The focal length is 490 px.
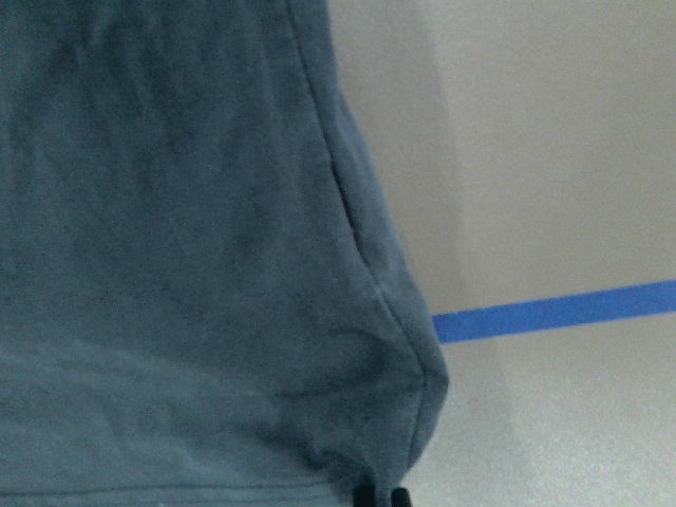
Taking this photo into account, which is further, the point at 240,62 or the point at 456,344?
the point at 456,344

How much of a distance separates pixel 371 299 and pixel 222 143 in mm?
66

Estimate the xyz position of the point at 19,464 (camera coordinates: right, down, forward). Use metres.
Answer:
(-0.112, 0.075, 0.171)

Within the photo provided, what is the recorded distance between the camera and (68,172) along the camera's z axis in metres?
0.155

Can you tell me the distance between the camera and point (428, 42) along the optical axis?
14.2cm

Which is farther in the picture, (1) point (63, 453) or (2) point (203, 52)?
(1) point (63, 453)

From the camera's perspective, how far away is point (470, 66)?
0.466 ft

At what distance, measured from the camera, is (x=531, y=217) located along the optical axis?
15.2 centimetres

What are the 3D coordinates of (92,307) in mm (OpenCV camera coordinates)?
(-79, 18, 157)

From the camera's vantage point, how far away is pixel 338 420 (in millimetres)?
155

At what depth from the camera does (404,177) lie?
153mm

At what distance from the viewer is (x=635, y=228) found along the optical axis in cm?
14.8

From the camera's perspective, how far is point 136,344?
0.155 meters

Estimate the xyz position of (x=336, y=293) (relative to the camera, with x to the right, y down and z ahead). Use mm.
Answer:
(-1, 13, 149)

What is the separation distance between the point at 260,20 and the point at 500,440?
0.525 ft

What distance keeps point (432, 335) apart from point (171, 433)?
0.093 metres

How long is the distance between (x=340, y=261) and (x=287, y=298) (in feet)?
0.068

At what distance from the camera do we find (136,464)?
0.552 ft

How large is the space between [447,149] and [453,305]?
5.1cm
